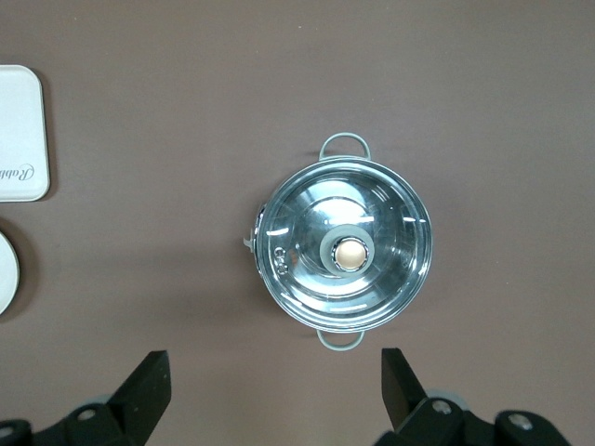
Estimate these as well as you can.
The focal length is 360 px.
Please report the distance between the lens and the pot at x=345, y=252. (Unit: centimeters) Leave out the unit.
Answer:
44.2
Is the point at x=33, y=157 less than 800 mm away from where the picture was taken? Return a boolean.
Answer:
true
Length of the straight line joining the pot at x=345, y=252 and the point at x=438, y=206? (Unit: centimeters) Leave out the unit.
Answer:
26.2
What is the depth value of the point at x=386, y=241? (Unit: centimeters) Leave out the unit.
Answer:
57.0
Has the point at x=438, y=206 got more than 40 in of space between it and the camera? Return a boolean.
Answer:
false
